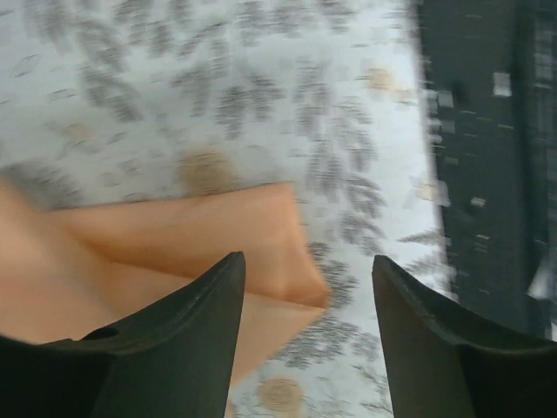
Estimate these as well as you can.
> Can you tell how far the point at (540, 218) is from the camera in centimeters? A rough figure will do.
That's 19 cm.
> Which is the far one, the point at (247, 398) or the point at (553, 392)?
The more distant is the point at (247, 398).
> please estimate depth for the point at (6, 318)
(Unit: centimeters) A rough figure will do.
Roughly 20 cm from the viewpoint.
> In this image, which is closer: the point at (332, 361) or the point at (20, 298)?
Should be the point at (20, 298).
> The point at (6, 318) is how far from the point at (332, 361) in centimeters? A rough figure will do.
They're about 18 cm apart.
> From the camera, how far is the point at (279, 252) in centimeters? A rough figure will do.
The camera is 20 cm from the point at (279, 252).
